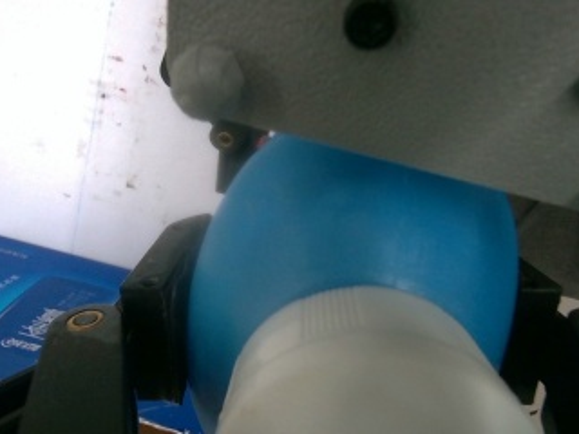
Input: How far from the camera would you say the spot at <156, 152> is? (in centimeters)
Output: 33.2 cm
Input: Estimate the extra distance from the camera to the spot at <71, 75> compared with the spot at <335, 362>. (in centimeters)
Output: 26.5 cm
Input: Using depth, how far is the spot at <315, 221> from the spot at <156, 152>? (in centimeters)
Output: 29.6 cm
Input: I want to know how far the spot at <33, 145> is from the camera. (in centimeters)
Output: 32.9 cm
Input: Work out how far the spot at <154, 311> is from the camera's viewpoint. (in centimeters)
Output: 7.3 cm
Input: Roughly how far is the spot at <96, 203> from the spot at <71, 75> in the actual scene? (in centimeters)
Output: 10.8 cm
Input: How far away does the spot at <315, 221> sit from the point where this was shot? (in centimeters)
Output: 6.6 cm
